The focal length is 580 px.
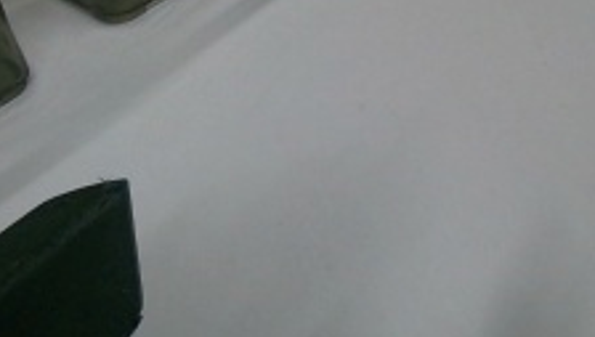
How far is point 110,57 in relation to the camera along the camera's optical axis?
0.202 metres

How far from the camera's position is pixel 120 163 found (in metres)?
0.173

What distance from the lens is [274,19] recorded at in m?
0.215

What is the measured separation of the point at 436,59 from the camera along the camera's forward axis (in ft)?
0.660

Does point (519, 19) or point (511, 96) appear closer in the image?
point (511, 96)

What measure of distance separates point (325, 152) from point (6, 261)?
11.3 centimetres

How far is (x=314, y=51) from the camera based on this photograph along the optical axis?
0.669 ft

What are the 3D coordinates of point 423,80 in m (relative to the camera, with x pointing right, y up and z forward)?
(0.044, 0.030, 0.195)

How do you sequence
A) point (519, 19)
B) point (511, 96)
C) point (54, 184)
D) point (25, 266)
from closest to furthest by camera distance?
point (25, 266) < point (54, 184) < point (511, 96) < point (519, 19)

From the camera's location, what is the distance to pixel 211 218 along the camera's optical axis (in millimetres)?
161

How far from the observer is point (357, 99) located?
189 mm

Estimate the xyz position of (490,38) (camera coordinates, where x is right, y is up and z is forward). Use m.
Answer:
(0.073, 0.049, 0.209)

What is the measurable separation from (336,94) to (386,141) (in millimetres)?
26

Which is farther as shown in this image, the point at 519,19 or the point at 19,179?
the point at 519,19

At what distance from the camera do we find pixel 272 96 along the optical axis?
190 millimetres

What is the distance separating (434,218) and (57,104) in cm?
12.1

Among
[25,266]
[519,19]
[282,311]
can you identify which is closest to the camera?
[25,266]

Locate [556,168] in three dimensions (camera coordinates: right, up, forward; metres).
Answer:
(0.080, 0.000, 0.170)

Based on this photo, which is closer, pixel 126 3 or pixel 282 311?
pixel 282 311

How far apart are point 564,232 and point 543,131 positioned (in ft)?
0.128

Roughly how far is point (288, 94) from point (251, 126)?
0.059 feet

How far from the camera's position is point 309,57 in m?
0.203

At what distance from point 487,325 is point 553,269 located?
0.087 ft
